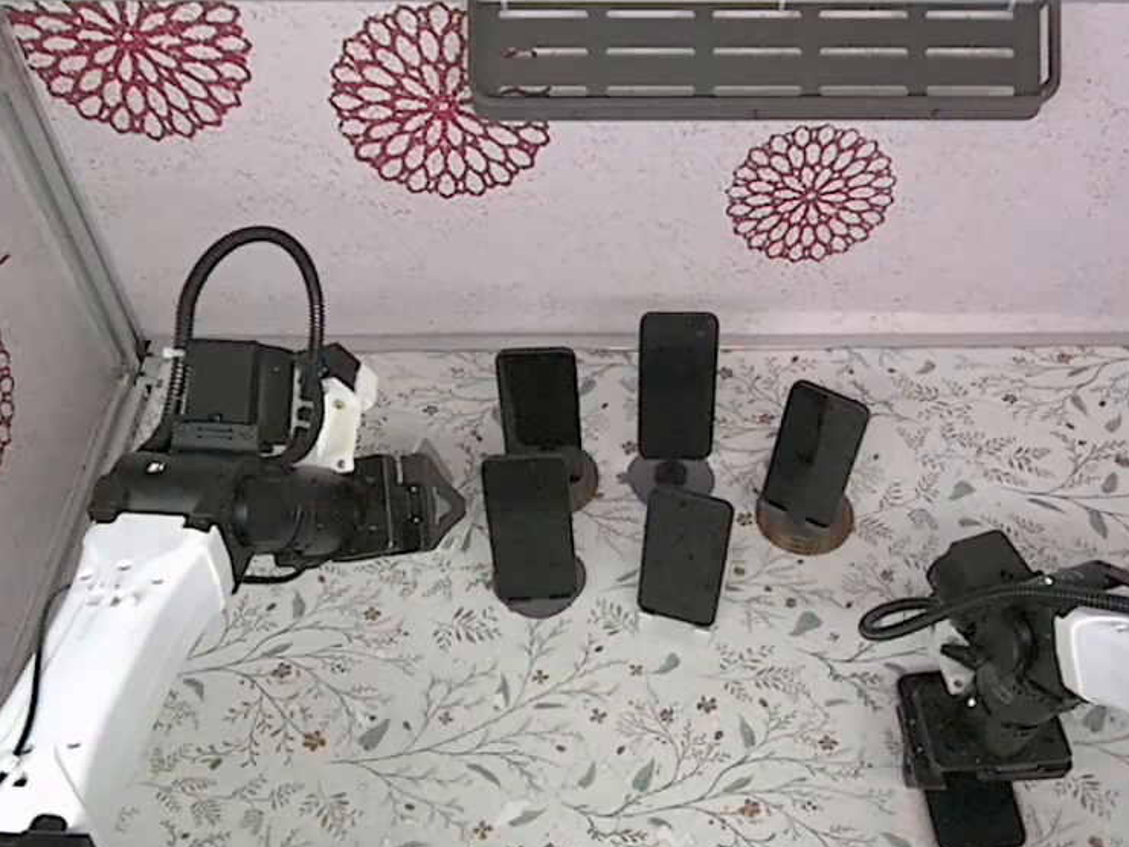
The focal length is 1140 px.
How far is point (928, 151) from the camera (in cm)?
111.5
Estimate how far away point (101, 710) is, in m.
0.480
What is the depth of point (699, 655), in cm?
99.7
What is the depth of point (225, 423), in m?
0.649
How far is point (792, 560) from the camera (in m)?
1.061
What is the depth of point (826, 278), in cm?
123.6
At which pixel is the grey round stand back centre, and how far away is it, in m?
(687, 473), 1.121 m
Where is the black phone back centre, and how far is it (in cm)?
(679, 363), 102.1 cm
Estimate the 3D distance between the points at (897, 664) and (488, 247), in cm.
58.5
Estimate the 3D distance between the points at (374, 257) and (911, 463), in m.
0.595
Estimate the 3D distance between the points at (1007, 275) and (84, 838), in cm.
108.2
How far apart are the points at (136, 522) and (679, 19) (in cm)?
65.3
